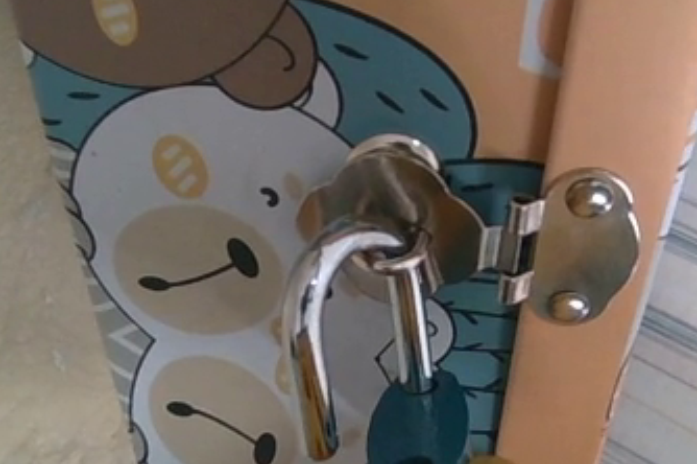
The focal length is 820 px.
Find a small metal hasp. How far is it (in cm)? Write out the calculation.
Pixel: (566, 245)
Opposite edges: (308, 200), (639, 256)
Size in the image = √((639 − 308)² + (256 − 200)²) = 336 px
Real size ≈ 3.8 cm
Depth = focal length × real size / size in the image = 820 × 3.8 / 336 = 9.3 cm
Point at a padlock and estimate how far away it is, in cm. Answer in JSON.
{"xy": [416, 452], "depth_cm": 8.4}
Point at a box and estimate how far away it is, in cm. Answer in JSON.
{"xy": [234, 30], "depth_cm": 8.3}
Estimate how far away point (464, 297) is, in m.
0.100
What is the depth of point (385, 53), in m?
0.082
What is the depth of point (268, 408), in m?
0.122
